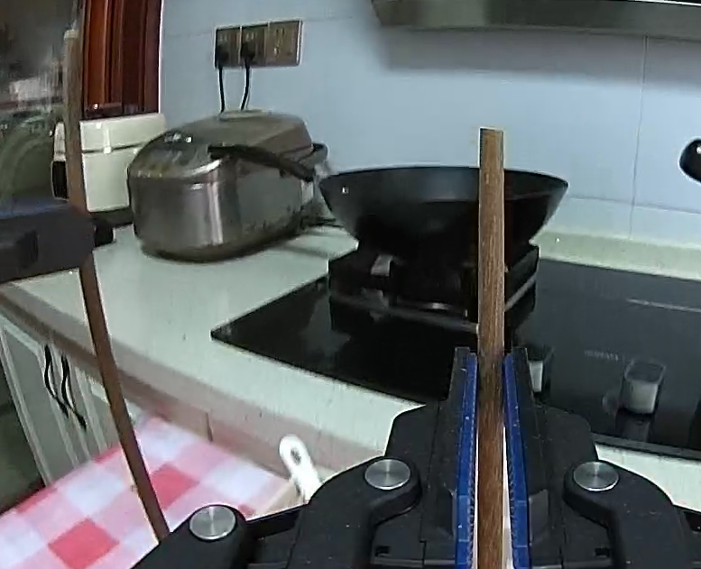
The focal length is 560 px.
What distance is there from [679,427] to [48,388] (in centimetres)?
92.1

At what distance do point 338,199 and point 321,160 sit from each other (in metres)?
0.41

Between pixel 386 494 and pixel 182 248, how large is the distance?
843 mm

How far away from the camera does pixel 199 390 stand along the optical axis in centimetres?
54.1

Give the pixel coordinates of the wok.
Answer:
(439, 201)

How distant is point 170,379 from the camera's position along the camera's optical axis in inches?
22.47

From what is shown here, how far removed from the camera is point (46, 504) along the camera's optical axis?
0.48 m

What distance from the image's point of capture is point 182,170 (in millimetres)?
819

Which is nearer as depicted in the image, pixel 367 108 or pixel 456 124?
pixel 456 124

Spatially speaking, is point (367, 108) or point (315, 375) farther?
point (367, 108)

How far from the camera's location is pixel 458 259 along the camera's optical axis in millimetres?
620

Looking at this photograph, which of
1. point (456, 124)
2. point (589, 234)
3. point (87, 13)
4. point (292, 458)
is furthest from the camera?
point (87, 13)

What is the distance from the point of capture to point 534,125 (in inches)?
33.72

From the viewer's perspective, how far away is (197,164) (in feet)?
2.67

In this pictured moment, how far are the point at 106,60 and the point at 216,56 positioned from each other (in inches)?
13.52

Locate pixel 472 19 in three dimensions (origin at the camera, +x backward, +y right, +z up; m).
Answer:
(-0.773, 0.174, 0.408)

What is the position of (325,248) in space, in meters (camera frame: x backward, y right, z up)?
(-0.947, -0.043, 0.060)

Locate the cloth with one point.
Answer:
(32, 563)

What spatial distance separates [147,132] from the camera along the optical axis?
1.10 metres
